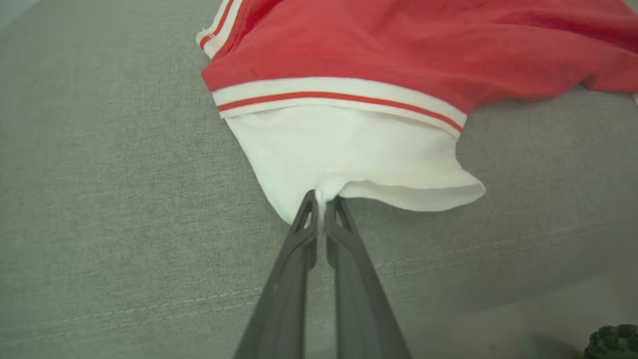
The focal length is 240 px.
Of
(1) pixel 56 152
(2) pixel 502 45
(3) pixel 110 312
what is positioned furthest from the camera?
(2) pixel 502 45

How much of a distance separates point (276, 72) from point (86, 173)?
138 millimetres

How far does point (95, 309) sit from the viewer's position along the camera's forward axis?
0.125 m

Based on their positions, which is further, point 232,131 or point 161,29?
point 161,29

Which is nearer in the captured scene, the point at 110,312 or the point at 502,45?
the point at 110,312

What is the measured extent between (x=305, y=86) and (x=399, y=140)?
2.88 inches

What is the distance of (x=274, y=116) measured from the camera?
0.164m

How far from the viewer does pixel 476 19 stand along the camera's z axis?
202 millimetres

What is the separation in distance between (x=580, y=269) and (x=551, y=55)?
0.527ft

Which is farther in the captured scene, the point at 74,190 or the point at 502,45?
the point at 502,45

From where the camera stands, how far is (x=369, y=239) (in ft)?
0.468

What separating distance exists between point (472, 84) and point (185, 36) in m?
0.232

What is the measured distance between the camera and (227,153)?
0.155 m

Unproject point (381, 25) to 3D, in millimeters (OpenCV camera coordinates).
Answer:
(50, -133, 191)

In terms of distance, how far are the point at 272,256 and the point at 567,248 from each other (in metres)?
0.184

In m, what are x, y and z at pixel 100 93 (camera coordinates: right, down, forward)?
(-0.162, -0.072, 0.172)

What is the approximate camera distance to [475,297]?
13.6cm

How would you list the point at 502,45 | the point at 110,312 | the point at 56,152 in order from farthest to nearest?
the point at 502,45
the point at 56,152
the point at 110,312

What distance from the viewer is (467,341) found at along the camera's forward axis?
130mm

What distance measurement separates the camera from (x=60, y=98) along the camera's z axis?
0.170 meters

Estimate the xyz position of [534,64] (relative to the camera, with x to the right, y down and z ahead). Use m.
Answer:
(0.167, -0.098, 0.179)

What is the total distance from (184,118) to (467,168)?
0.635ft

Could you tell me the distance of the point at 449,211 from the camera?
15.0 centimetres
